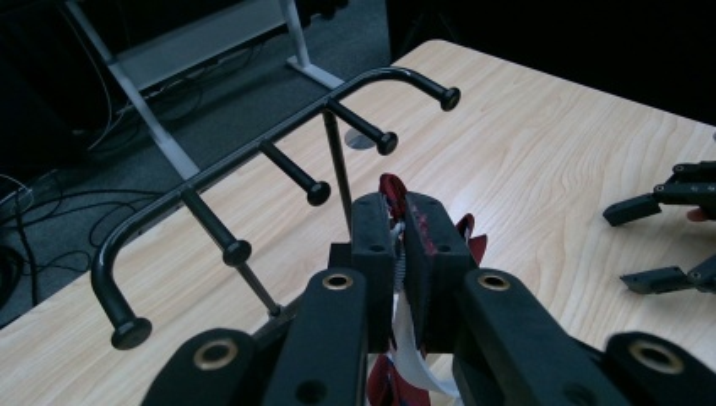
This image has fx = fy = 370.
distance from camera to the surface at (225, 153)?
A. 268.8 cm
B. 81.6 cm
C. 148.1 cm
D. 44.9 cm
C
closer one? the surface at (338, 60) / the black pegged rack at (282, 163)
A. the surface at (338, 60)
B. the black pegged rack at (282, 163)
B
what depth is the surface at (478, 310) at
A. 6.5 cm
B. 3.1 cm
A
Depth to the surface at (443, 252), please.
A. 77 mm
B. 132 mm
A
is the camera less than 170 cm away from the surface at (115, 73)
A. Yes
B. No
A
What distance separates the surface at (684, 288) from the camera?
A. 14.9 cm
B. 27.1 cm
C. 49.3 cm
B
